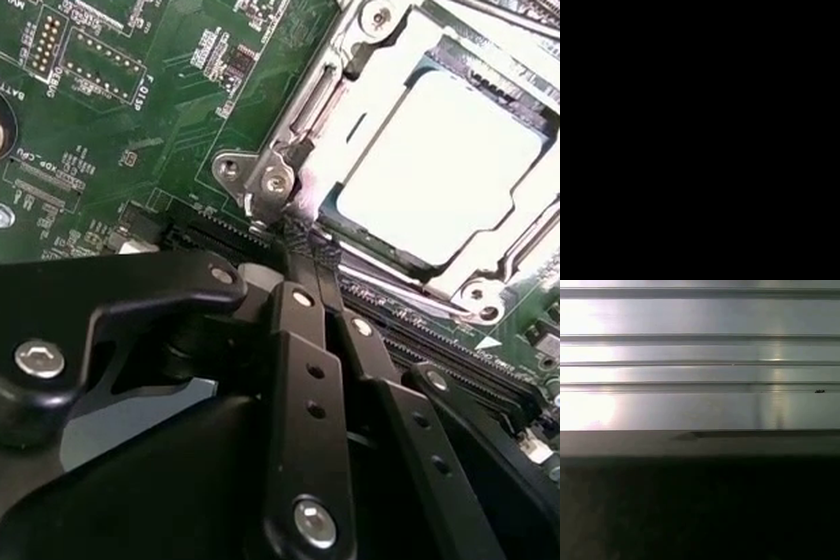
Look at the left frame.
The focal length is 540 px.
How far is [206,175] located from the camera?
0.151 meters

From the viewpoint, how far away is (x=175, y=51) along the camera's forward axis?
13.4 centimetres

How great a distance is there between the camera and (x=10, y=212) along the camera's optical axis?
0.155 m

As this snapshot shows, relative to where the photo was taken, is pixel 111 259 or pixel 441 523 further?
pixel 111 259

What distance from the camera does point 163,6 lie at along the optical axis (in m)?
0.129

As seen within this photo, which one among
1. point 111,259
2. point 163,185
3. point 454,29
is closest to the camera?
point 111,259

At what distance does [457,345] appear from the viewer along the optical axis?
0.181 meters

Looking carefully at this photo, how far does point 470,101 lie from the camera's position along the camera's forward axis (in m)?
0.133

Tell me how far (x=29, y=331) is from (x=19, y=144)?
93mm

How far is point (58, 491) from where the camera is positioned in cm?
5.9

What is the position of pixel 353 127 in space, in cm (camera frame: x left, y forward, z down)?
(-1.9, 13.8, -3.8)

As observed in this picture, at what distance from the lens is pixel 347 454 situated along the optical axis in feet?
0.248

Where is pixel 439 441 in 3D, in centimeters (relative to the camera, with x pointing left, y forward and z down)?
(-2.6, 8.9, 2.7)

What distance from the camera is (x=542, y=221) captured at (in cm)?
15.4

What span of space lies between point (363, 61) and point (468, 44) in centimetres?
2.5

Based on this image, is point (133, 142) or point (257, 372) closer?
point (257, 372)

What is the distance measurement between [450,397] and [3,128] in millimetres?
127

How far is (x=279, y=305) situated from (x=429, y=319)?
0.264 feet

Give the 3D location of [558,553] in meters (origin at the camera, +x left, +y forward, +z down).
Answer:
(-0.042, 0.081, 0.041)

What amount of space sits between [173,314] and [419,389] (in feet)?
0.175

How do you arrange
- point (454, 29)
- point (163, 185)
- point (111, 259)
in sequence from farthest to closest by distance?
point (163, 185)
point (454, 29)
point (111, 259)

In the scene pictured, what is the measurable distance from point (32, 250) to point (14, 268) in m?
0.087

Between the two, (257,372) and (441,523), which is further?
(257,372)
